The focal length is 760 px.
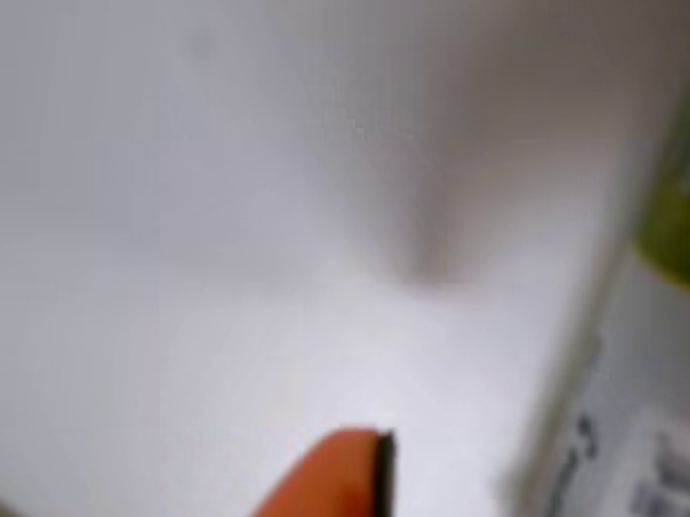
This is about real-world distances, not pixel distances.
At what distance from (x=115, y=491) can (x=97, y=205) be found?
0.122 feet

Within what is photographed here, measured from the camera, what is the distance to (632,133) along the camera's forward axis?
0.067 m

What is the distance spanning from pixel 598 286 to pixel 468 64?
2.5 cm

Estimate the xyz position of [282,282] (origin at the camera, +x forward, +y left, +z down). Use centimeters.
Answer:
(8.3, 0.6, 0.2)

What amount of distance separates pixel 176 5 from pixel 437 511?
6.0 cm

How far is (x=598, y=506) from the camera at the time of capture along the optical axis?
6.2 centimetres

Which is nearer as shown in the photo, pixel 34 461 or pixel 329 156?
pixel 329 156

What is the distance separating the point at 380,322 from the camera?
0.266ft

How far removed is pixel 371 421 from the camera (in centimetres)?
8.6

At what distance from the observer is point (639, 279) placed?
59 millimetres

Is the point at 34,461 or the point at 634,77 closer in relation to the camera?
the point at 634,77

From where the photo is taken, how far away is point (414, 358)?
0.267 ft

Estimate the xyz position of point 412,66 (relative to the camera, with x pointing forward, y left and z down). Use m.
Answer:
(0.070, -0.006, -0.018)

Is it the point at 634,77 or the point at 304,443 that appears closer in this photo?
the point at 634,77

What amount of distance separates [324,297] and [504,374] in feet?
0.068

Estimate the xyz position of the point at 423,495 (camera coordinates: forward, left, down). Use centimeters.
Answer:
(8.8, -0.9, 2.7)

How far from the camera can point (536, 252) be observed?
2.89 inches

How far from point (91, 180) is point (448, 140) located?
38 mm

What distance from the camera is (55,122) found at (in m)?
0.083

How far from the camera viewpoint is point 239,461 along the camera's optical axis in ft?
0.306
